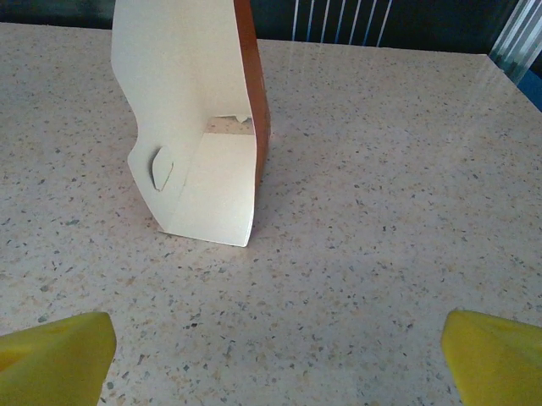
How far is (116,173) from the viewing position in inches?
9.09

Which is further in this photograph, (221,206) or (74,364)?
(221,206)

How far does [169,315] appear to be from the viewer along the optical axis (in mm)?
168

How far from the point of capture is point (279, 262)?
0.635 ft

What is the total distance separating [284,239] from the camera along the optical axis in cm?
20.5

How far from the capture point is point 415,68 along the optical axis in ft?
1.228

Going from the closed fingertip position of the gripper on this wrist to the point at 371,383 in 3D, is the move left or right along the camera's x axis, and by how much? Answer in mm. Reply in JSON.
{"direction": "right", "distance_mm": 45}

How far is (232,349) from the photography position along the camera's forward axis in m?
0.160

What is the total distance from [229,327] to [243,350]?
0.043 ft

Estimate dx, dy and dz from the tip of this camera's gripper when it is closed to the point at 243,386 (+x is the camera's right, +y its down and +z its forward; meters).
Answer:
(-0.014, 0.047, 0.056)

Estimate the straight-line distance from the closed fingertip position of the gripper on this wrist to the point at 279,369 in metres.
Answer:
0.075

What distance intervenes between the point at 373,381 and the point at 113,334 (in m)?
0.120

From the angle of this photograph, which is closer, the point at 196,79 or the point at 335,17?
the point at 196,79

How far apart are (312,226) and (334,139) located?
9.5 centimetres

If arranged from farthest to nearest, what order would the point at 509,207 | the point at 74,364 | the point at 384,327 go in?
the point at 509,207 → the point at 384,327 → the point at 74,364

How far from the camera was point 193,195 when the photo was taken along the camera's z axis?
222 millimetres

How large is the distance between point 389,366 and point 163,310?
0.380 feet

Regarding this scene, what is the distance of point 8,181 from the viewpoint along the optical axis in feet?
0.721

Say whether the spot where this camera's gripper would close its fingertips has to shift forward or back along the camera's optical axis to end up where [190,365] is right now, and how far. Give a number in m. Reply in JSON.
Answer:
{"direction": "forward", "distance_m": 0.061}

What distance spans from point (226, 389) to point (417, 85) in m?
0.337

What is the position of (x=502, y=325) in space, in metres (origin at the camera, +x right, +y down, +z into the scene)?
(0.055, 0.029, 0.079)

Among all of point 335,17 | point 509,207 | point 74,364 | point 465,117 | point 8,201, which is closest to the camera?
point 74,364

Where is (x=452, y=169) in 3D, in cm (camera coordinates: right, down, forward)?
(14.3, -2.9, 26.0)

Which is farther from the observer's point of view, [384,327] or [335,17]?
[335,17]

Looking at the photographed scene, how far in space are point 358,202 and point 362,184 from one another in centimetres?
1.9

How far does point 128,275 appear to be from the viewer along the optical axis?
0.182 metres

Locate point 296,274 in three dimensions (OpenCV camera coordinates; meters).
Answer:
(0.014, 0.039, 0.189)
